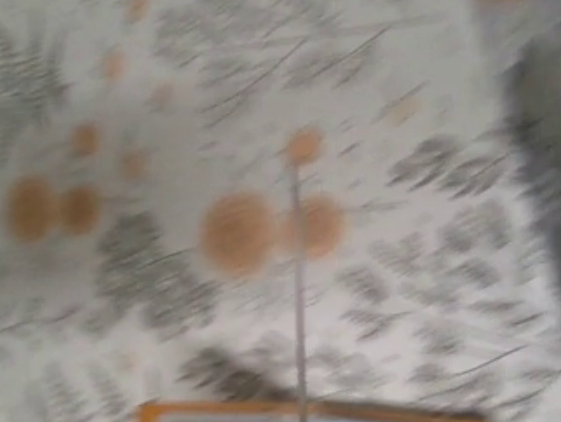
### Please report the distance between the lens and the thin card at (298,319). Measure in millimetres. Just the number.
305

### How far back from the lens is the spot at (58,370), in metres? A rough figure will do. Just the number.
0.38

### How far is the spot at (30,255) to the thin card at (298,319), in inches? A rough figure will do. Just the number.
7

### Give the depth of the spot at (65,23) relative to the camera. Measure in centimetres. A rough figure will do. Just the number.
41

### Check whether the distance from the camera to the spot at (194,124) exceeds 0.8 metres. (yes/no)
no

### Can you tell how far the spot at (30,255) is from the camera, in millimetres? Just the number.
400

